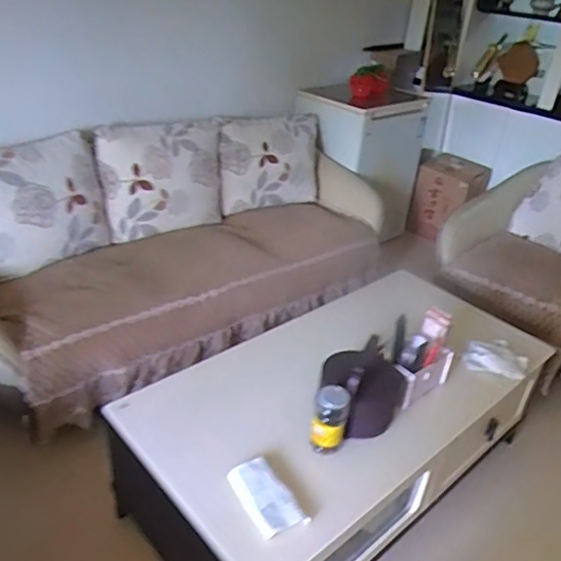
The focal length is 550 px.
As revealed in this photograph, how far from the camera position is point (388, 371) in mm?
1416

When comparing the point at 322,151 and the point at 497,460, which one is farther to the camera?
the point at 322,151

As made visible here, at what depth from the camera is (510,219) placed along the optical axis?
8.646 feet

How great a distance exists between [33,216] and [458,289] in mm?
1665

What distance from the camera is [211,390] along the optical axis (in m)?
1.697

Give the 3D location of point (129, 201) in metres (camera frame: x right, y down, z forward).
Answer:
(-0.612, -0.321, 2.224)

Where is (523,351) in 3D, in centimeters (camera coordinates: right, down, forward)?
(76.9, 22.3, 174.2)

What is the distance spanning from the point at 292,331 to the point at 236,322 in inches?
15.66

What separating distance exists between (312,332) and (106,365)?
2.256ft

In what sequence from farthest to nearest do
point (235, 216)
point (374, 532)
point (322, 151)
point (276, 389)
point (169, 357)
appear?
point (322, 151)
point (235, 216)
point (169, 357)
point (276, 389)
point (374, 532)

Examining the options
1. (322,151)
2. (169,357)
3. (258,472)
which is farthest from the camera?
(322,151)

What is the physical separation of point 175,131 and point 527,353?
5.216 feet

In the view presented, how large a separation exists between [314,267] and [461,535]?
1125 mm

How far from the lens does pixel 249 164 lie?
261.0 cm

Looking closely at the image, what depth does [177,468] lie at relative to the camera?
1659 mm

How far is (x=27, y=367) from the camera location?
1.663 meters

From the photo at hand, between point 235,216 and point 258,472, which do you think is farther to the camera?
point 235,216

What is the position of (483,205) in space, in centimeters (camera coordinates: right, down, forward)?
(97.3, -36.2, 263.7)

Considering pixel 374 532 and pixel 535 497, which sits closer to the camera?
pixel 374 532

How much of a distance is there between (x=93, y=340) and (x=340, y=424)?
873 mm

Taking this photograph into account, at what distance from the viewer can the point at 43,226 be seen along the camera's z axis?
1979 mm

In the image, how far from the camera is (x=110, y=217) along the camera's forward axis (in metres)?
2.210

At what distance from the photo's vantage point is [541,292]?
230.6cm
